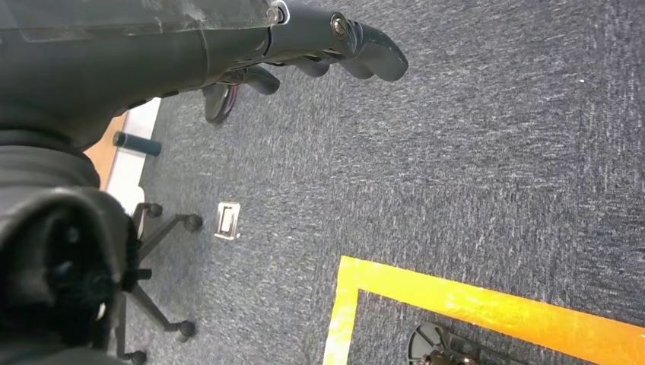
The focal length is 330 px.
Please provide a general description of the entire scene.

The photo shows an indoor space with a grey, textured carpet, on which a corner is marked out in bright yellow-orange tape. A dark robotic arm and hand extend across the upper left, while the wheeled base of a chair is visible at the lower left. A small metallic rectangular fitting lies on the carpet, and part of a dark mechanical object appears at the bottom edge.

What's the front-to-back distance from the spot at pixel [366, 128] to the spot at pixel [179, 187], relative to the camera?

roughly 47.1cm

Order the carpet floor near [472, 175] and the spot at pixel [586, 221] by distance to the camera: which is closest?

the spot at pixel [586, 221]

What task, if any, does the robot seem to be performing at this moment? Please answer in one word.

None

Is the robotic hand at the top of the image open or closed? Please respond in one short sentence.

The robotic hand appears to be open.

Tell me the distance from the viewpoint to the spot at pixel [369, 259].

roughly 58.0cm

